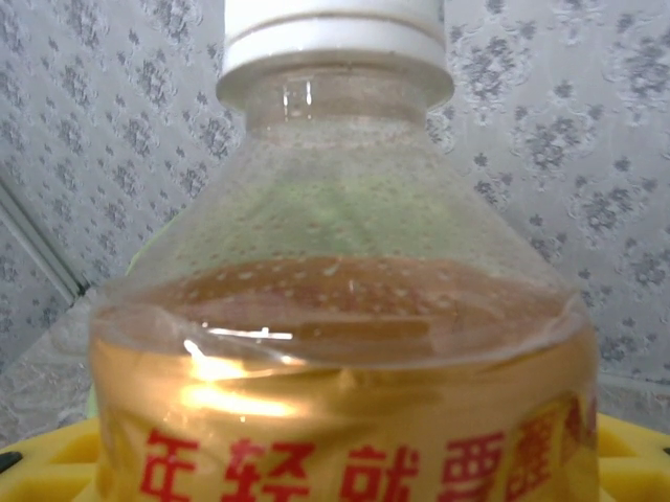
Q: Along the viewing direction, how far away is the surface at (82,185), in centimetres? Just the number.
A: 60.2
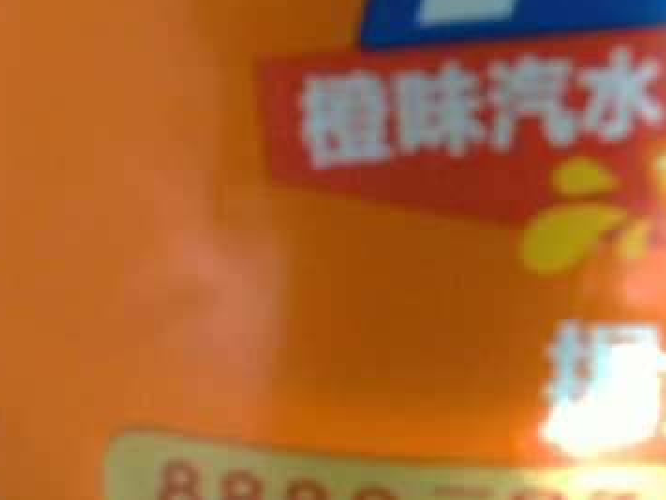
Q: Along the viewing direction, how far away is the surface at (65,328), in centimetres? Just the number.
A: 5.4
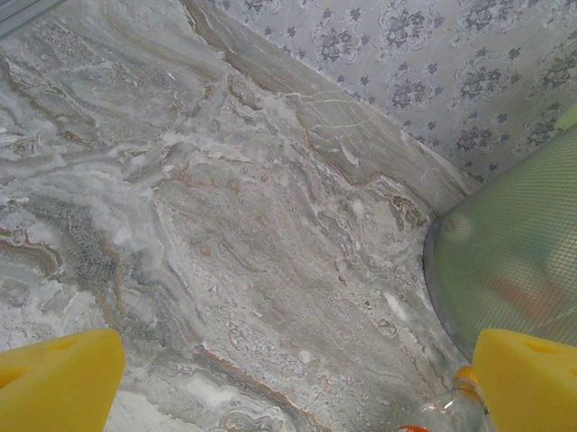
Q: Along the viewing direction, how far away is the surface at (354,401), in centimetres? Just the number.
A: 29.5
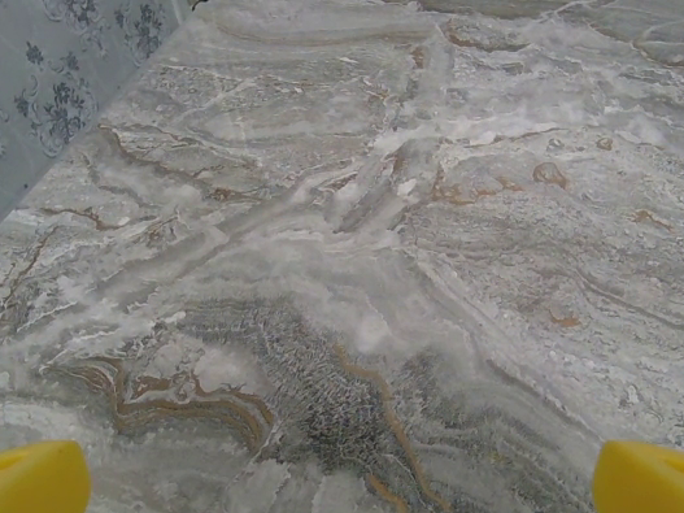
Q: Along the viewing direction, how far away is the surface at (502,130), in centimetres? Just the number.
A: 24.3
